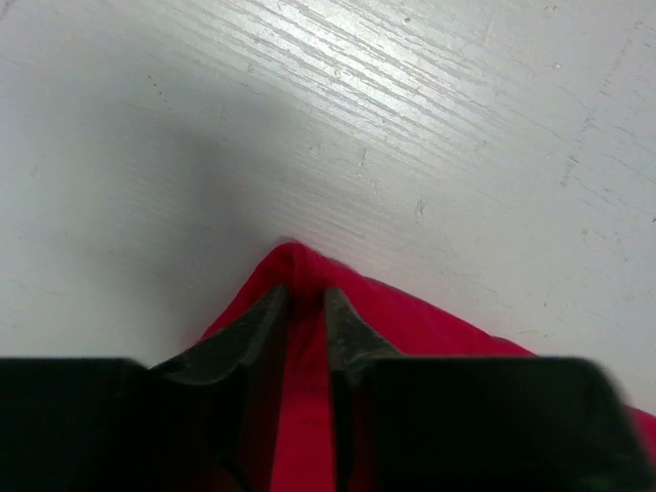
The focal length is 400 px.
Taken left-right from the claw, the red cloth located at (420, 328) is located 49 millimetres to the right.
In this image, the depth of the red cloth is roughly 176 millimetres.
